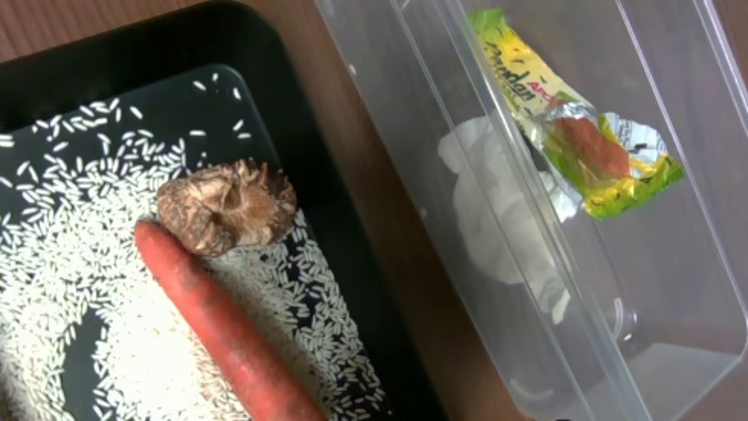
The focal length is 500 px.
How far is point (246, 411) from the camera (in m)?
0.247
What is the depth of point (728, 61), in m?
0.219
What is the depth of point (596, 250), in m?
0.317
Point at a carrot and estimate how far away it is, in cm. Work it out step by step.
Pixel: (286, 412)
Opposite edges: (209, 353), (250, 322)
Size in the image = √((250 - 209)² + (353 - 322)²) = 51 px
Actual size ≈ 2.3 cm
Distance from the camera = focal length × actual size / size in the image = 500 × 2.3 / 51 = 22.5 cm
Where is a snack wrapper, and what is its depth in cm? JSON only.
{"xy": [603, 150], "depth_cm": 23.1}
